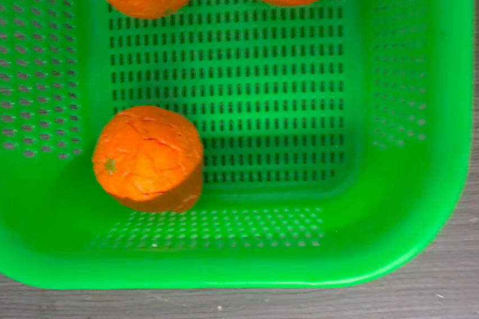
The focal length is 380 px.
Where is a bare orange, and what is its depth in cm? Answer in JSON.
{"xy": [148, 152], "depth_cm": 21.6}
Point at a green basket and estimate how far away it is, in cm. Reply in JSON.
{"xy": [323, 96], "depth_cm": 26.4}
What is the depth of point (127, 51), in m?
0.270
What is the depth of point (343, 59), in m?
0.262
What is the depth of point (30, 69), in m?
0.231
